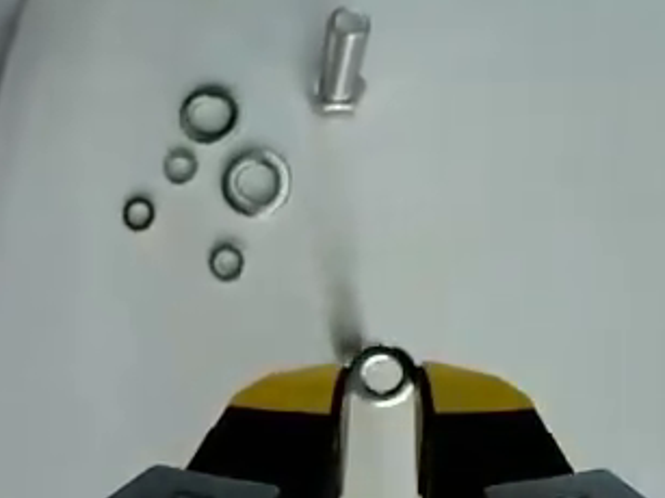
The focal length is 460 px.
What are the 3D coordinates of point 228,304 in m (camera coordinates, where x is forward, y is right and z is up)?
(0.221, -0.051, -0.028)

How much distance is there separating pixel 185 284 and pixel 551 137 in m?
0.228

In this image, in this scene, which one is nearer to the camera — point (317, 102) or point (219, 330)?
point (219, 330)

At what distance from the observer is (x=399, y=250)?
23.4 cm

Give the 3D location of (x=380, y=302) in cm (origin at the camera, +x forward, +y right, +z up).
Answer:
(22.8, 2.3, -2.7)

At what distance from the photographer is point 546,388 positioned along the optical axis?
0.224 meters

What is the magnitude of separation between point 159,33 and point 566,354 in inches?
12.09

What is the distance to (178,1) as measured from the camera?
0.254m

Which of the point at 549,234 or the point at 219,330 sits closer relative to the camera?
the point at 219,330

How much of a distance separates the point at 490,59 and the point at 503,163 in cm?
7.4

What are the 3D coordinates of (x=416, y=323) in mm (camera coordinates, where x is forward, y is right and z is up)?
(227, 42, -38)

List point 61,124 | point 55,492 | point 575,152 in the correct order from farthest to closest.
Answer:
point 575,152 → point 61,124 → point 55,492

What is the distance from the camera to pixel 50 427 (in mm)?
199

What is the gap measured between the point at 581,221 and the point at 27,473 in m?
0.353

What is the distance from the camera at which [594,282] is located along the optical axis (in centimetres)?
23.9

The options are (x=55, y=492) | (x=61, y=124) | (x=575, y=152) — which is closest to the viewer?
(x=55, y=492)

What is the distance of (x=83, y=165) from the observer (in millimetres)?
228

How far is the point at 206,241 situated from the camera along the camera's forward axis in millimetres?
227

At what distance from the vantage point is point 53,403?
0.663 feet

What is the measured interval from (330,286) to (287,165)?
0.220 ft

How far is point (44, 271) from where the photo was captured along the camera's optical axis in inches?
8.48

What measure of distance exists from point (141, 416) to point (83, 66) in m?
0.207
